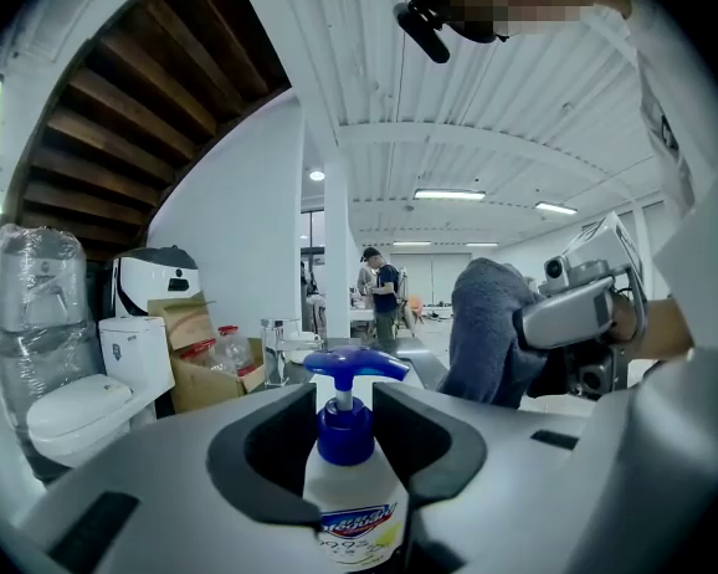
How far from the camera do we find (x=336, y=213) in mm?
2025

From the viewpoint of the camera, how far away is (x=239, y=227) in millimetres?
1154

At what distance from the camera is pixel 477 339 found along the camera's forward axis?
0.095 m

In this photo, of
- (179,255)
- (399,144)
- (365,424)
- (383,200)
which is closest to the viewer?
(365,424)

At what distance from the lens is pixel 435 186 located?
10.136ft

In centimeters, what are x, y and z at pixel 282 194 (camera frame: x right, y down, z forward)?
(-51.8, -64.7, 116.3)

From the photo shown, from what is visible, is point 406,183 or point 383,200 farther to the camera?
point 383,200

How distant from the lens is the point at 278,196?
1.163 m

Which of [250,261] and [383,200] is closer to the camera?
[250,261]

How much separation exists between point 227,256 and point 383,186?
2879 mm

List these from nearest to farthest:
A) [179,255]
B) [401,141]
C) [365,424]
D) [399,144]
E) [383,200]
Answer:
[365,424], [179,255], [401,141], [399,144], [383,200]

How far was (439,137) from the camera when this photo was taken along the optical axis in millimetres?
1666

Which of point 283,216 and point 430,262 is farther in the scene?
point 430,262

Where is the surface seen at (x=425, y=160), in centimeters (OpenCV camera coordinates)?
(93.6, -173.8, 227.6)

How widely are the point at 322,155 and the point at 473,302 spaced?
2.400 metres

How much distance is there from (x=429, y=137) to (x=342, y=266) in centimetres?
172.8

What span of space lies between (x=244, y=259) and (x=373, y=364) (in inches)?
52.88

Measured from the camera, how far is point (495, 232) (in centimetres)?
474.6

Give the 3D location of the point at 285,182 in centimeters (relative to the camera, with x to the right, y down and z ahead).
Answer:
(-50.8, -74.7, 116.8)

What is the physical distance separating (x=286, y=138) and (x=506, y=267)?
5.595 ft

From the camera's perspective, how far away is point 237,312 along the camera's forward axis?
3.698 feet

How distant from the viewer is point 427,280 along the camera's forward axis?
488.6 centimetres

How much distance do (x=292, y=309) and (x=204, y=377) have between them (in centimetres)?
63.2
